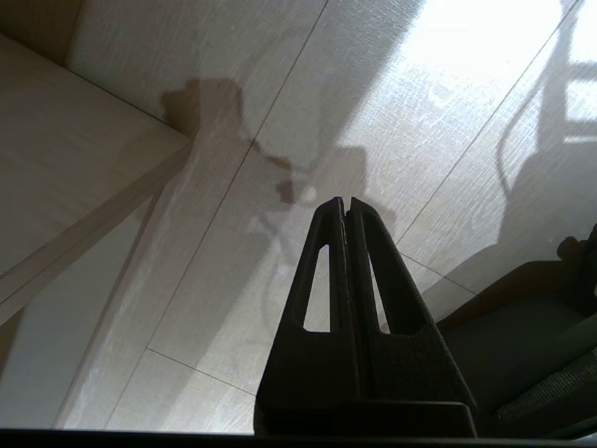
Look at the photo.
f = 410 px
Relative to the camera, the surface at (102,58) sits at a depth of 40 cm.
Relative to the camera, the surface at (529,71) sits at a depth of 39 cm.
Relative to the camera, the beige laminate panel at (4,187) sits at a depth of 21 cm.
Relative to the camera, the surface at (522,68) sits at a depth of 38 cm.
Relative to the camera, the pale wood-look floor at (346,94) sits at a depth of 40 cm.
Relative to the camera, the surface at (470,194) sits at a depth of 44 cm.
